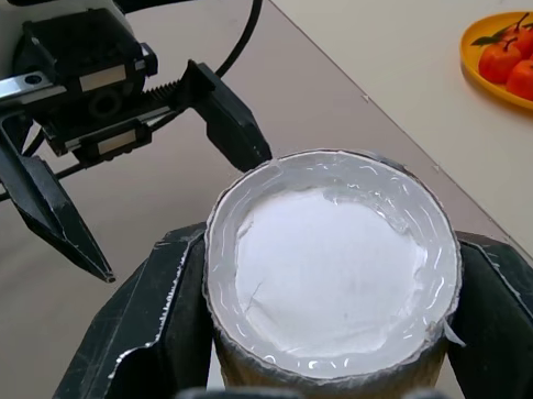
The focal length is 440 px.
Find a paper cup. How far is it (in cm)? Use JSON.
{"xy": [333, 262], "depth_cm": 8.5}
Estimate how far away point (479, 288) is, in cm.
7.8
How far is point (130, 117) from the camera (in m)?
0.204
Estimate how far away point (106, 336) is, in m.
0.061
